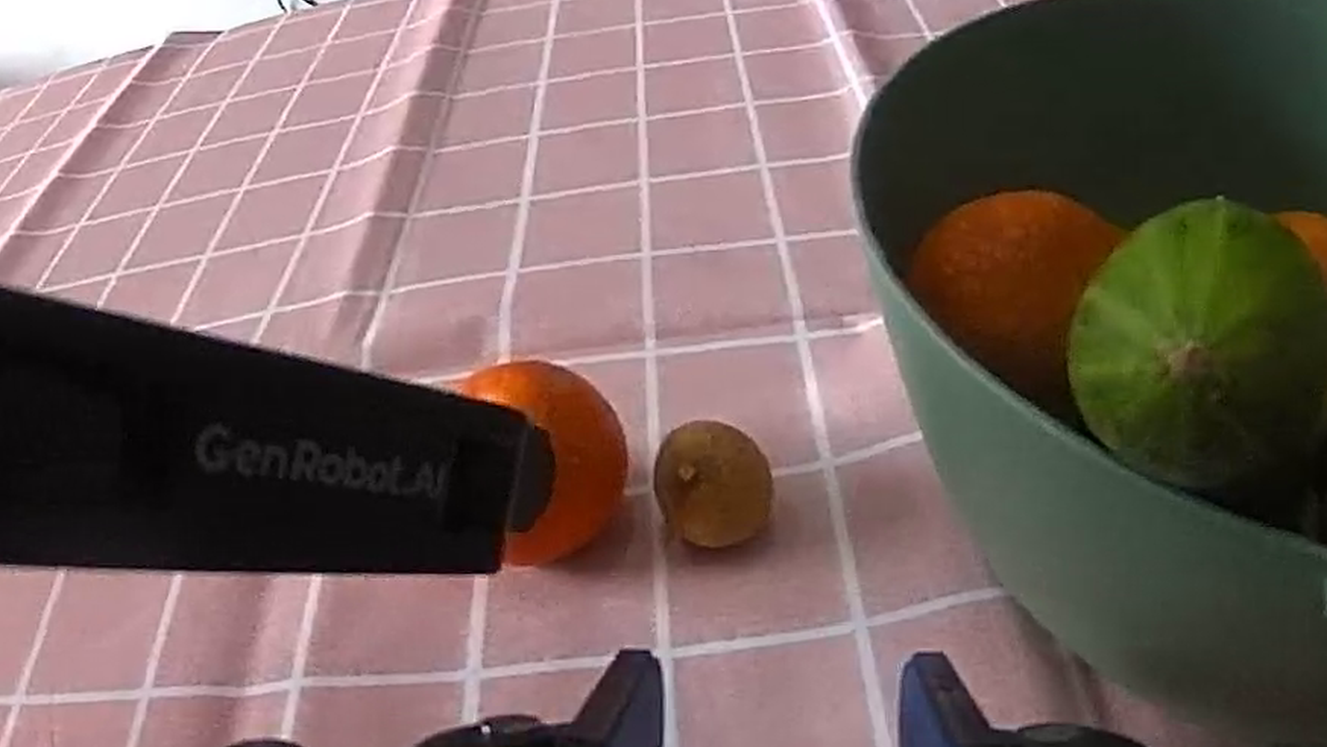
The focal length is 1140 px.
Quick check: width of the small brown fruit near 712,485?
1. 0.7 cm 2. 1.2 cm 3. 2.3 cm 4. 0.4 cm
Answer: 3. 2.3 cm
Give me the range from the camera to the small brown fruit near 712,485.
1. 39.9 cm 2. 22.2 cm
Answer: 2. 22.2 cm
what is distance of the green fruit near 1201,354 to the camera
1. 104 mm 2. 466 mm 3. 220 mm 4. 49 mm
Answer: 1. 104 mm
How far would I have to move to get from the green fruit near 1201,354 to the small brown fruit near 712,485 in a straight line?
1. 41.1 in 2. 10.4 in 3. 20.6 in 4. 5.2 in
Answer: 4. 5.2 in
